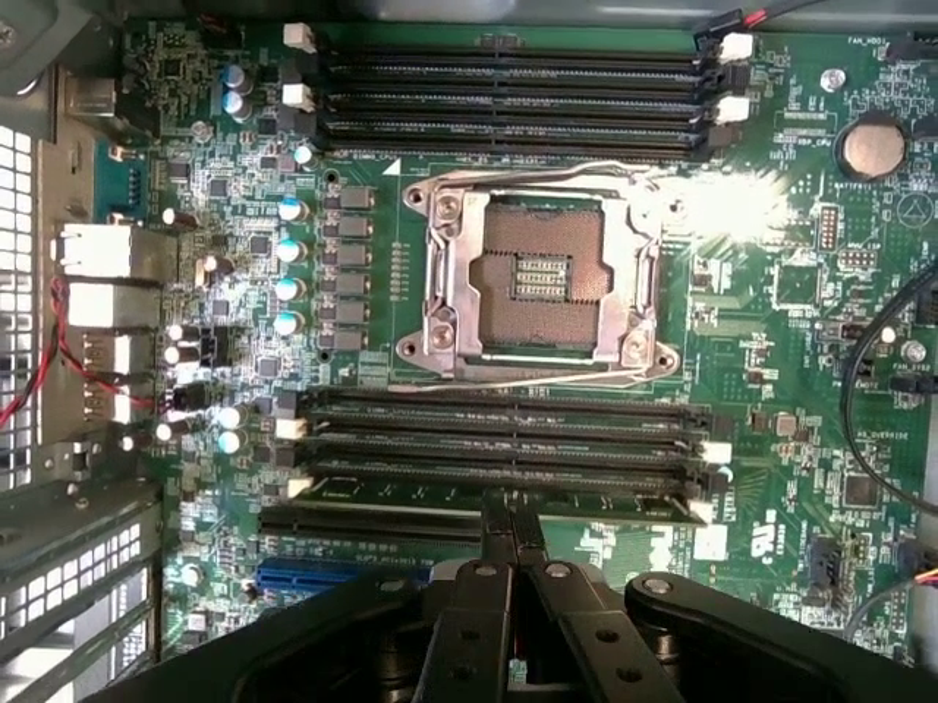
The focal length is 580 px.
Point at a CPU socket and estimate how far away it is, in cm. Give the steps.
Pixel: (535, 280)
Edges: (427, 273), (657, 273)
Apparent size = 657 − 427 = 230 px
Physical size ≈ 8.2 cm
Distance = focal length × physical size ÷ apparent size = 580 × 8.2 ÷ 230 = 20.7 cm
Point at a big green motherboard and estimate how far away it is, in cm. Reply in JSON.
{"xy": [762, 337], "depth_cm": 20.7}
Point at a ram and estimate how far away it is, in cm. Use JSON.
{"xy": [586, 503], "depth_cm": 20.6}
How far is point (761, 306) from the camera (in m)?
0.206
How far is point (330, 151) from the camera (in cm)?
21.3
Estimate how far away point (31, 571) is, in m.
0.162
